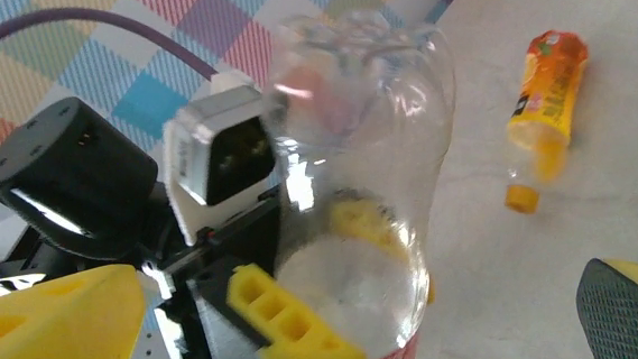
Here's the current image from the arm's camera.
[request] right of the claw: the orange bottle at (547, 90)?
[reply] yes
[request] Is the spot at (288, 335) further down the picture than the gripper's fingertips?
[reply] yes
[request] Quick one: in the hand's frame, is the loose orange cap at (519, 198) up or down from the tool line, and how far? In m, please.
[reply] 0.182 down
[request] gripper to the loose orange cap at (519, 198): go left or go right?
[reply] right
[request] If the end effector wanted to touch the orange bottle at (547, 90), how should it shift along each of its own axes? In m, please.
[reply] 0.197 right / 0.101 down / 0.353 forward
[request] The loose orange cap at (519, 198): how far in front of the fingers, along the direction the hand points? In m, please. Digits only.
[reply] 0.279
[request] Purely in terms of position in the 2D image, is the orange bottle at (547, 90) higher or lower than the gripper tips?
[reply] higher
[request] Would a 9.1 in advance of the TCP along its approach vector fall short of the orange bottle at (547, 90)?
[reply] yes
